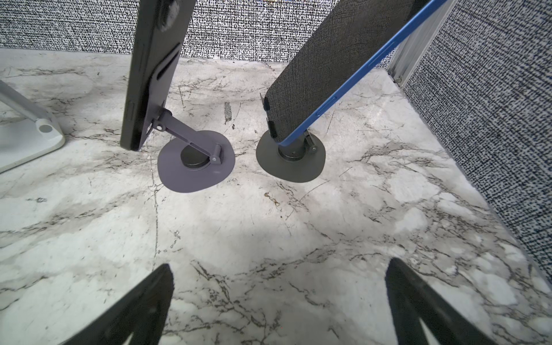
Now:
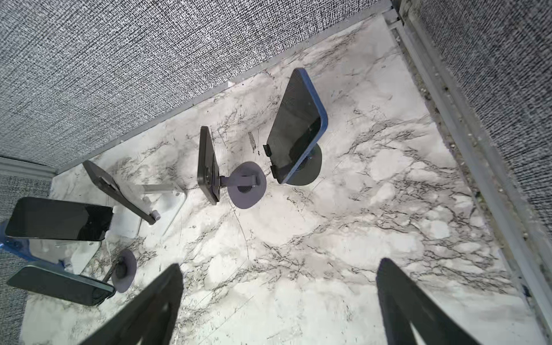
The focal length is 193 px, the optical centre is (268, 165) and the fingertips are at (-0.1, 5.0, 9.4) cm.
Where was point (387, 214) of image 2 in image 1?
[423, 251]
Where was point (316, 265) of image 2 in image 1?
[304, 332]
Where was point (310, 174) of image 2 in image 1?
[308, 171]
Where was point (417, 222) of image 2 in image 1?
[467, 272]
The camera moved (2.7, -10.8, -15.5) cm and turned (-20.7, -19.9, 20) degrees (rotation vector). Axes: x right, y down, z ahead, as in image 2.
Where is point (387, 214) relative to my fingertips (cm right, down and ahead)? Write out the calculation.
Match in image 1: (423, 251)
Lens distortion: small
Without the rotation = (423, 251) rotated by (20.7, 19.9, -20) degrees = (588, 103)
Parallax in x = 588 - 387 = 201 px
Pixels from centre = 588 - 268 = 320 px
Depth = (focal length * move right - pixels from centre * move ahead) / parallax = (193 * 2.7 - 320 * (-15.5)) / 201 = (521.1 - (-4960)) / 201 = 5481.1 / 201 = 27.3 cm
Right of the camera ~ 16.9 cm
Down from the camera ~ 6.4 cm
Offset = (right, down, depth) - fingertips = (16.9, 6.4, 27.3) - (-0.1, 5.0, 9.4) = (17.0, 1.4, 17.9) cm
If I closed now, would that point be between the fingertips? no
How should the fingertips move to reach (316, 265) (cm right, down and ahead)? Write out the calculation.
Match in image 1: (304, 332)
Lens distortion: small
Without the rotation = (304, 332) rotated by (20.7, 19.9, -20) degrees = (409, 222)
Parallax in x = 409 - 316 = 93 px
Pixels from centre = 409 - 268 = 141 px
Depth = (focal length * move right - pixels from centre * move ahead) / parallax = (193 * 2.7 - 141 * (-15.5)) / 93 = (521.1 - (-2185.5)) / 93 = 2706.6 / 93 = 29.1 cm
Right of the camera ~ 7.3 cm
Down from the camera ~ 14.1 cm
Offset = (right, down, depth) - fingertips = (7.3, 14.1, 29.1) - (-0.1, 5.0, 9.4) = (7.4, 9.1, 19.7) cm
If I closed now, would that point be between the fingertips? no
